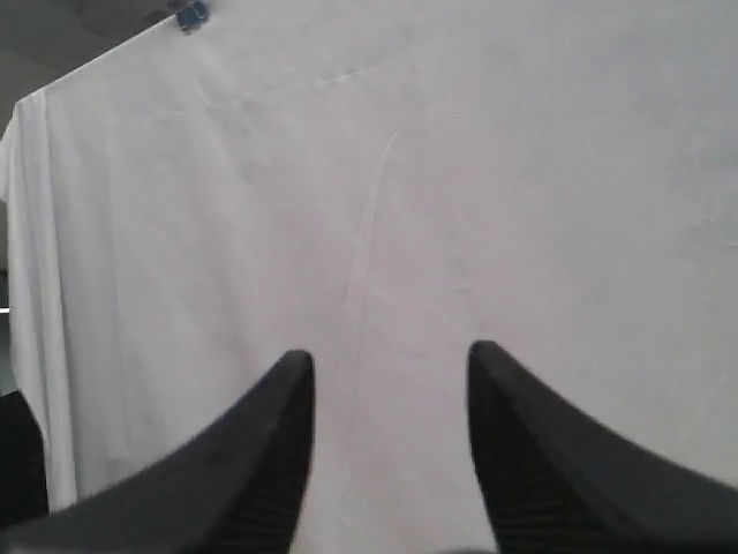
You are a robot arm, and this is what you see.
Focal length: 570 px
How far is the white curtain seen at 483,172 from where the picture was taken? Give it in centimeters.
Depth: 72.5 cm.
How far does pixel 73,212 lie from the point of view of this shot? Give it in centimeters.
Roughly 91.7 cm.
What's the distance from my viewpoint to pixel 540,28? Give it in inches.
That's 28.1 in.
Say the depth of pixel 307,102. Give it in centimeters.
It's about 80.9 cm away.
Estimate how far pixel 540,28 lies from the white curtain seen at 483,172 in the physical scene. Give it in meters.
0.190 m or so.
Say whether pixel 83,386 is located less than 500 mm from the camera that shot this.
no
